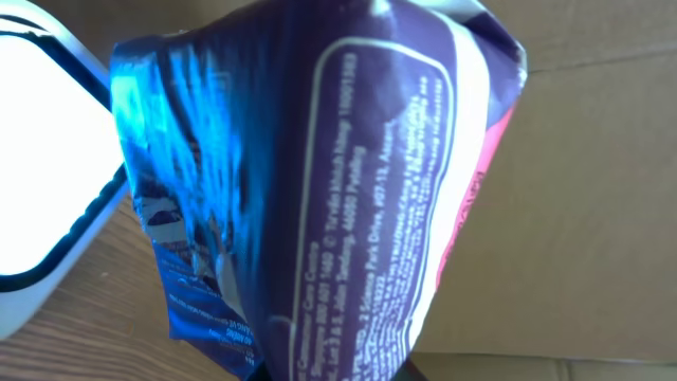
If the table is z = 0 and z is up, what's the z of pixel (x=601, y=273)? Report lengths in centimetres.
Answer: approx. 37.0 cm
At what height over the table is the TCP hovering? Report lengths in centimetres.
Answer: approx. 18.4 cm
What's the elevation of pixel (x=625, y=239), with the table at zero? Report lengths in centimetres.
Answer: approx. 37.3 cm
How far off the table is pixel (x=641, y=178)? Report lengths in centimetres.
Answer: approx. 35.8 cm
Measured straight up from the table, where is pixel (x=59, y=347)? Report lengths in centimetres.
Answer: approx. 0.0 cm
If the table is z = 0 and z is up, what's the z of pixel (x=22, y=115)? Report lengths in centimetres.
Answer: approx. 8.2 cm
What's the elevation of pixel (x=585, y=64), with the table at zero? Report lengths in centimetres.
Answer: approx. 29.9 cm
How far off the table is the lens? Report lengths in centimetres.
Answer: approx. 21.7 cm
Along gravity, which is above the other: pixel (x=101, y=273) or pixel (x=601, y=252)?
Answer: pixel (x=601, y=252)
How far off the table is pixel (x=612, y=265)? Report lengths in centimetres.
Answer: approx. 37.6 cm
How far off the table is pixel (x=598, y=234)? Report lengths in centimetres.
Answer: approx. 34.9 cm
